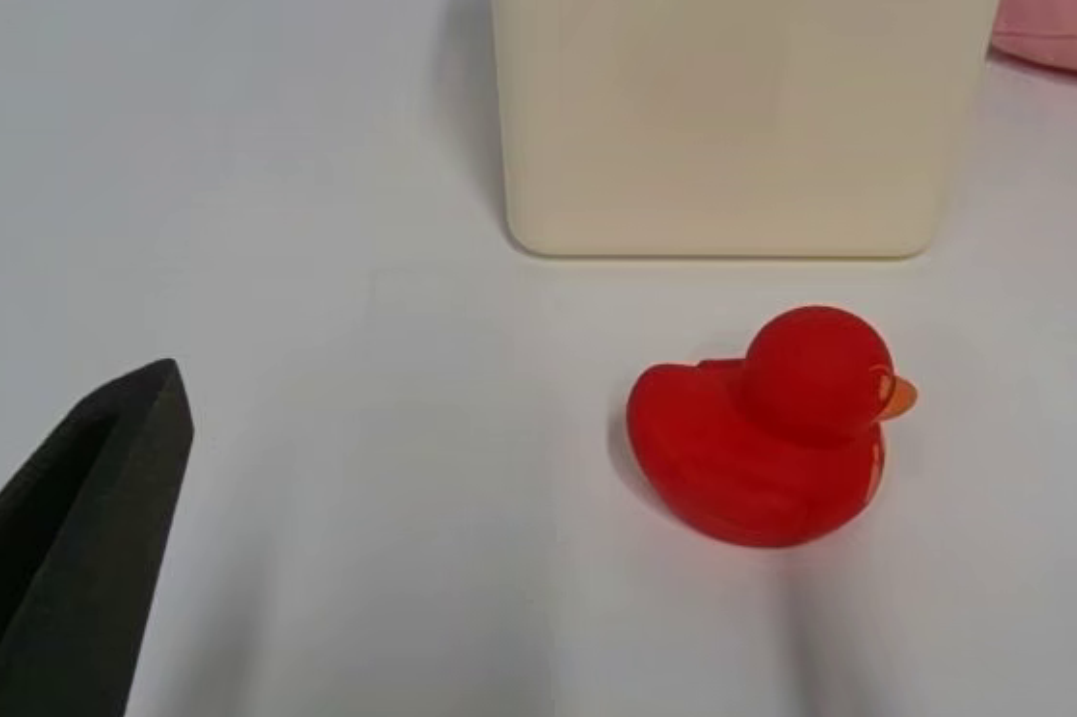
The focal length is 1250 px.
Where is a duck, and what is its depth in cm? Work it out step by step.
Location: (754, 424)
Endpoints: (652, 486), (907, 381)
Apparent span = √((907 − 652)² + (486 − 381)²) = 276 px
Actual span ≈ 5.3 cm
Distance from the camera = focal length × actual span ÷ apparent span = 1250 × 5.3 ÷ 276 = 24.0 cm
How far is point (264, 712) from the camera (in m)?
0.221
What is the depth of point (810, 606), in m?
0.238
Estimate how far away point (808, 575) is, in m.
0.244
